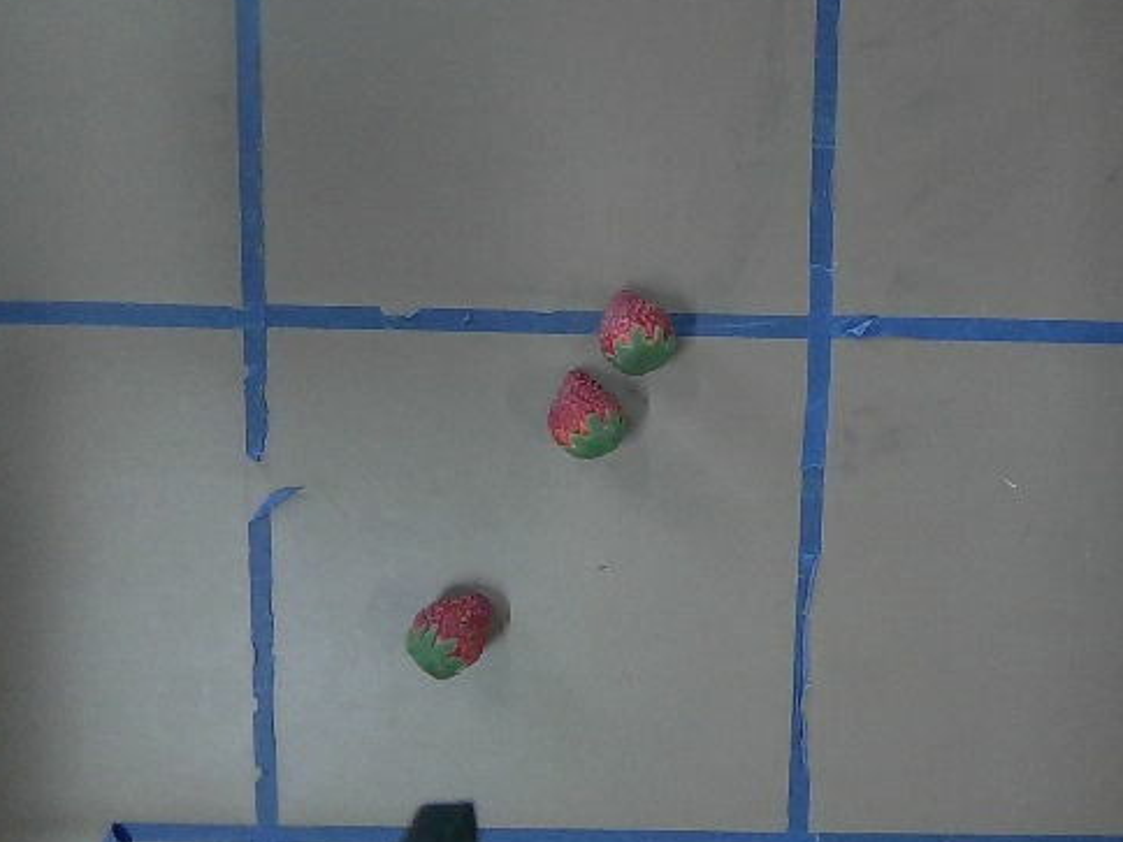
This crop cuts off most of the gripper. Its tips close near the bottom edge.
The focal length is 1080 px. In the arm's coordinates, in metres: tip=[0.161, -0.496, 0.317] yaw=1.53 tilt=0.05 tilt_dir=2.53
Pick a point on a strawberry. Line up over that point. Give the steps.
Strawberry: pixel (634, 323)
Spot straight below the gripper: (735, 516)
Offset right in the image ≈ -0.040 m
Offset up in the image ≈ 0.084 m
Image right, in the arm's axes = (cos(yaw), sin(yaw)) = (cos(1.53), sin(1.53)) = (0.041, 0.999)
Image up, in the arm's axes = (-sin(yaw), cos(yaw)) = (-0.999, 0.041)
Move = offset right × image right + offset up × image up = -0.040 × (0.041, 0.999) + 0.084 × (-0.999, 0.041) = (-0.086, -0.037) m
Goal = tip + move = (0.161, -0.496) + (-0.086, -0.037) = (0.075, -0.533) m
Distance to move = √((-0.086)² + (-0.037)²) = 0.094 m
Lined up to begin with (within 0.02 m)? 0.094 ≥ 0.02, so no
